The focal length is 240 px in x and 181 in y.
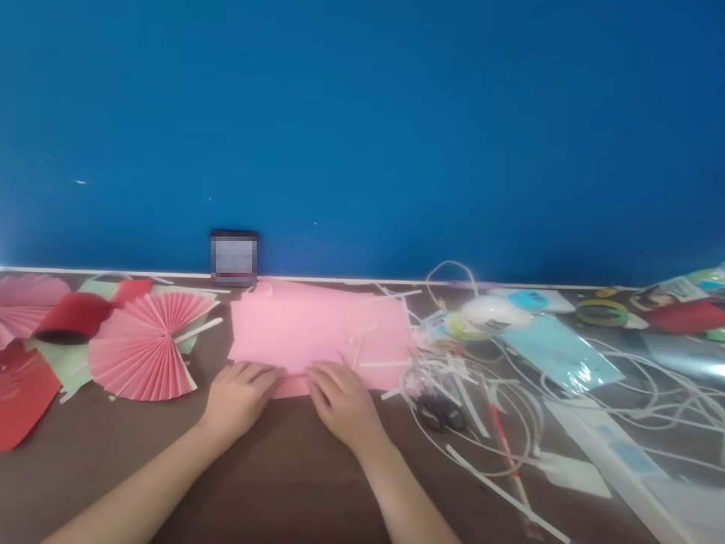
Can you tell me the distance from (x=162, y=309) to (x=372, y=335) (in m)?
0.362

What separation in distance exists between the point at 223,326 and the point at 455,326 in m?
0.356

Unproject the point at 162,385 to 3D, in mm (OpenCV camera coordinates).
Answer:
(-251, 202, 246)

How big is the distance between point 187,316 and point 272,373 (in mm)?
178

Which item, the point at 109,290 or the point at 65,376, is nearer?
the point at 65,376

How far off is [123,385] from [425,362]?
1.482ft

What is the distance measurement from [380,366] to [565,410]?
27.4cm

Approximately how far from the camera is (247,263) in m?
0.399

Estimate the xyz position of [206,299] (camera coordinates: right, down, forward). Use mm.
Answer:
(-265, 67, 361)

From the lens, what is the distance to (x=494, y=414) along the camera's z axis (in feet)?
1.468

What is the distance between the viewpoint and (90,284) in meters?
0.292

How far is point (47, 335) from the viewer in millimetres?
191

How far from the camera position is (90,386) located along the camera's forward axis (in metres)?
0.216

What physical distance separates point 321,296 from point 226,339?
0.210m

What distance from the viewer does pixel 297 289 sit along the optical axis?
18.77 inches

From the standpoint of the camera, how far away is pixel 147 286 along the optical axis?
33.3 centimetres

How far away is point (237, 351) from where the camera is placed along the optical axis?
1.120 ft

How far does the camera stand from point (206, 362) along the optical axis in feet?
1.004

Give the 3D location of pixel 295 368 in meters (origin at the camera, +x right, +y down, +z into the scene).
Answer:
(-0.098, 0.194, 0.354)
